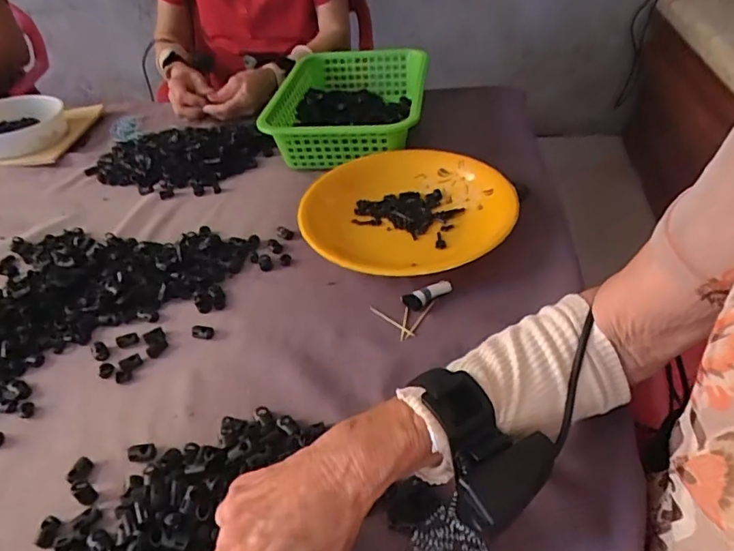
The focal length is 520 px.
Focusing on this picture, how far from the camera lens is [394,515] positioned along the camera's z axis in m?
0.365

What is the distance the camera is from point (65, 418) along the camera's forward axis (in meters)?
0.459

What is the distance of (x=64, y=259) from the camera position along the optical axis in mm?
604

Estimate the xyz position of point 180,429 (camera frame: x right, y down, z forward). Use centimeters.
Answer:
(-15.9, 13.1, 44.3)

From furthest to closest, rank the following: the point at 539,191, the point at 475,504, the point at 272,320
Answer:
the point at 539,191 → the point at 272,320 → the point at 475,504

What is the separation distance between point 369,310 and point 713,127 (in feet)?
4.694

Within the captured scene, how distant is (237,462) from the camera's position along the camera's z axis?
391 mm

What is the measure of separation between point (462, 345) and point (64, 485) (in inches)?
13.70

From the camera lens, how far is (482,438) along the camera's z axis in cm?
32.5

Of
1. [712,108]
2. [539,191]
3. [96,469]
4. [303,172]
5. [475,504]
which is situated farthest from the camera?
[712,108]

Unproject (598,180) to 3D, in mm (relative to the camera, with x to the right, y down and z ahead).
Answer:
(628, -258, 1410)

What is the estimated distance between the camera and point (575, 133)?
1768 millimetres

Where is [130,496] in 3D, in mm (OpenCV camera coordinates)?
(-172, 161, 378)

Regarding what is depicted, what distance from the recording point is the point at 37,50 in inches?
53.50

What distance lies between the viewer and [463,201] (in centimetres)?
64.2

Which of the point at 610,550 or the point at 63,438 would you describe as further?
the point at 63,438

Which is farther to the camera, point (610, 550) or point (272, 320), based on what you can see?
point (272, 320)

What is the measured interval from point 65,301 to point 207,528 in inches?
12.82

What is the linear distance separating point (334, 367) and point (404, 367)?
6.3 centimetres

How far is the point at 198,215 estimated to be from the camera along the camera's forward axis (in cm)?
70.1

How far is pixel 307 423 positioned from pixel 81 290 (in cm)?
31.2

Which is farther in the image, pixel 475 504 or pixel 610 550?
pixel 610 550

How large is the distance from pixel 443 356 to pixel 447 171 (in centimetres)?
28.6
